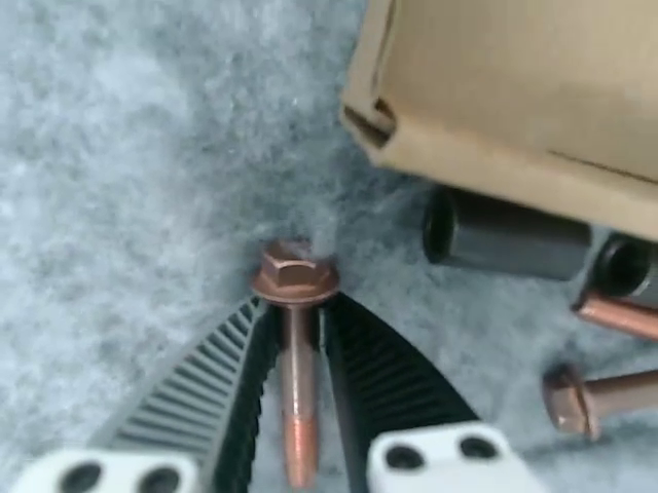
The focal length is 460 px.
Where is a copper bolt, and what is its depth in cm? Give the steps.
Pixel: (577, 403)
Endpoints: (597, 439), (601, 379)
Size in the image = sqrt((601 - 597)^2 + (439 - 379)^2) = 60 px
Physical size: about 1.8 cm
Distance = focal length * physical size / size in the image = 460 * 1.8 / 60 = 13.8 cm
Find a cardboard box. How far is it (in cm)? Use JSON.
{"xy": [521, 102], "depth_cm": 11.6}
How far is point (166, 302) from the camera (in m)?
0.13
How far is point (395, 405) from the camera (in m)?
0.09
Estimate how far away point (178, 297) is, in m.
0.13
